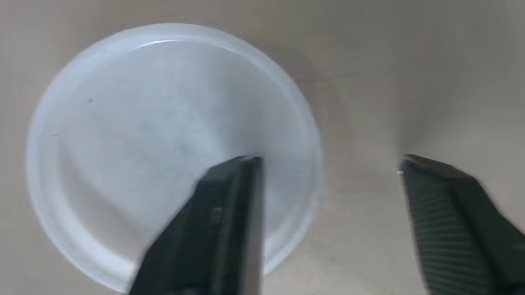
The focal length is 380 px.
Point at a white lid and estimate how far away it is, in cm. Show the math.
Position in the image: (159, 102)
Endpoints: (27, 173), (319, 134)
Size in pixels = √((319 − 27)² + (173 − 134)²) = 295 px
Physical size ≈ 7.6 cm
Distance = focal length × physical size / size in pixels = 380 × 7.6 / 295 = 9.8 cm
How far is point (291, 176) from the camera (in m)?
0.099
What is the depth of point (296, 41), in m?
0.098
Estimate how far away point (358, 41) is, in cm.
9.9
